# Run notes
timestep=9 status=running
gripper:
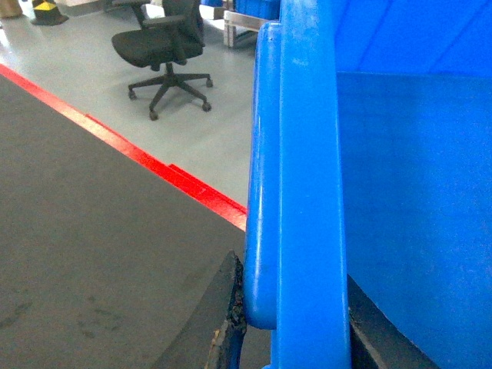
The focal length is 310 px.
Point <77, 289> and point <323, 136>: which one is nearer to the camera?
point <323, 136>
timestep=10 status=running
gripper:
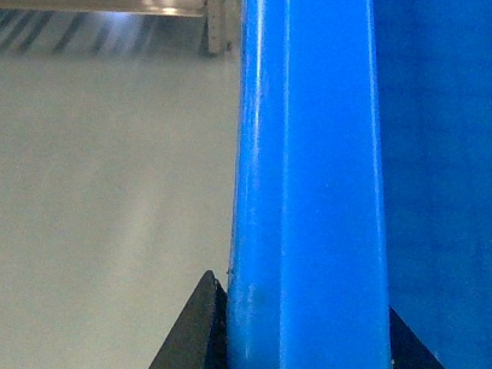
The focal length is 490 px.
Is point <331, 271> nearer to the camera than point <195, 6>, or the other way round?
point <331, 271>
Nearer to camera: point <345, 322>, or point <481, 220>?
point <345, 322>
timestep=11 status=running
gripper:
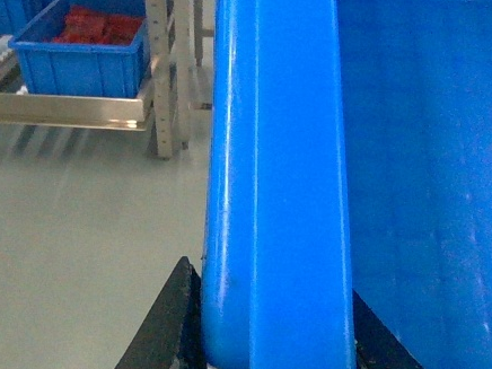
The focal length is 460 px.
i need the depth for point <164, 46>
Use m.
1.302
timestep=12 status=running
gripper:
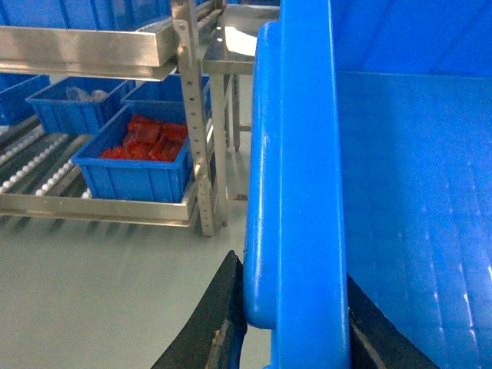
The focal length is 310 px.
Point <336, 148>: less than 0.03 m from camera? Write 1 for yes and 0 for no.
0
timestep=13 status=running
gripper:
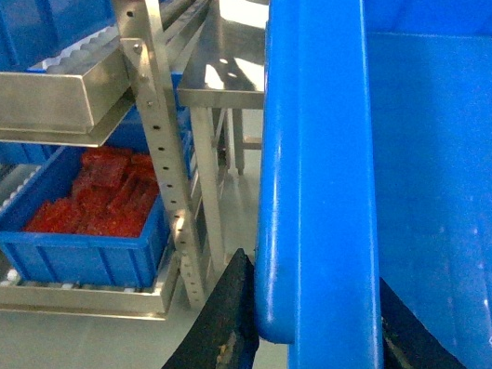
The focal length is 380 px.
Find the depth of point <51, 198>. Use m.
0.999
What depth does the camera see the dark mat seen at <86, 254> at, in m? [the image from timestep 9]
0.428
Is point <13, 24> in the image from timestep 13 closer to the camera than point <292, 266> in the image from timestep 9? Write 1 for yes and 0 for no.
0
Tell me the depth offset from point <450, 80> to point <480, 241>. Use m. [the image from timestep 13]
-0.037
